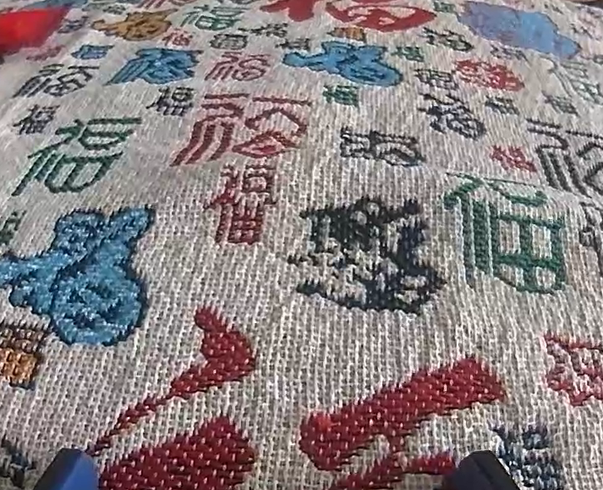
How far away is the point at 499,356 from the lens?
0.135 metres

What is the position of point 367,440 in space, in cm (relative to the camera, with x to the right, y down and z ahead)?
(1.6, 4.6, 11.8)

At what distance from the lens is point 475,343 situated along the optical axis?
0.139 m

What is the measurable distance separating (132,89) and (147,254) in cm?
11.5

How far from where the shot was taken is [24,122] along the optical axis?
0.223 meters

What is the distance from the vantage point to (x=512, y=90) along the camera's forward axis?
0.252 meters

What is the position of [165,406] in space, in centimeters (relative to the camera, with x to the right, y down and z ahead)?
(-3.4, 4.0, 12.2)

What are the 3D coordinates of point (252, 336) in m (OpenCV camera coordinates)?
(-0.013, 0.024, 0.139)

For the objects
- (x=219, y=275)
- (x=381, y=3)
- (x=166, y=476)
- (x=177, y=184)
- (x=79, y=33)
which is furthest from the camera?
(x=381, y=3)

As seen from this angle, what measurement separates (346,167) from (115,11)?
24.9cm

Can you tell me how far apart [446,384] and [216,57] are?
0.694 ft

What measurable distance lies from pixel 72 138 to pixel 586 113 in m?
0.251

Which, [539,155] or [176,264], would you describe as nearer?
[176,264]

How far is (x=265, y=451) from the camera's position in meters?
0.115

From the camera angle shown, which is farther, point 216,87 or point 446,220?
point 216,87

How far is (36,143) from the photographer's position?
0.210 meters

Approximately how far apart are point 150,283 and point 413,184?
93 mm

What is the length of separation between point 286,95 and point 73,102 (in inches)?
4.07

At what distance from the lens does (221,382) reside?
5.04 inches

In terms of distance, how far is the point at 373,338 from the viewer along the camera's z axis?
139 millimetres

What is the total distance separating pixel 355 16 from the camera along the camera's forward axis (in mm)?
321

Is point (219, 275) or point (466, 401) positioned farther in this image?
point (219, 275)

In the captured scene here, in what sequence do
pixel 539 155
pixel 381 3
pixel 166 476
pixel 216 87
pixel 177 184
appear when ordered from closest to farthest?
pixel 166 476 < pixel 177 184 < pixel 539 155 < pixel 216 87 < pixel 381 3
